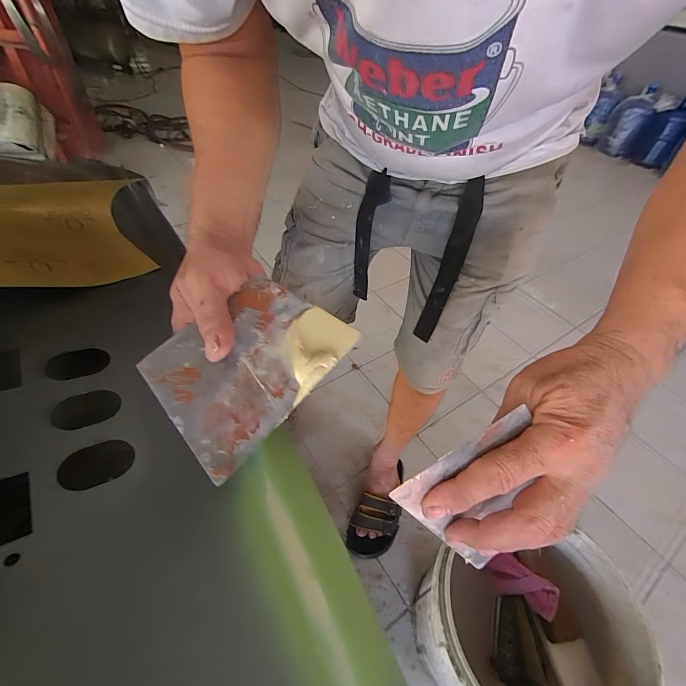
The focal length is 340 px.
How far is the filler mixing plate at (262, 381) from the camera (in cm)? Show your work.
Edges: (355, 328), (207, 475)
Real span: about 15.1 cm
Span in pixels = sqrt((355 - 207)^2 + (475 - 328)^2) = 209 px
Distance from the camera = focal length * real span / span in pixels = 340 * 15.1 / 209 = 24.6 cm
